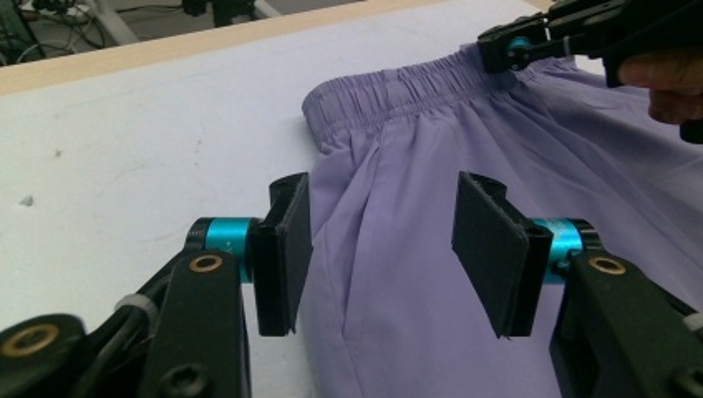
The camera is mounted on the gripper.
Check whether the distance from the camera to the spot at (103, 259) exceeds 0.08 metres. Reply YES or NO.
YES.
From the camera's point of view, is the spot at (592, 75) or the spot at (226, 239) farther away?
The spot at (592, 75).
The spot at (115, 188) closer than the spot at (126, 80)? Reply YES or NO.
YES.
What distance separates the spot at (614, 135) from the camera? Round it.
0.25 metres.
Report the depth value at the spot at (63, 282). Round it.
0.15 metres.
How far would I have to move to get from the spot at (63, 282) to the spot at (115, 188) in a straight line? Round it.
0.05 metres.
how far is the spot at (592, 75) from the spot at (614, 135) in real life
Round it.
0.08 metres.
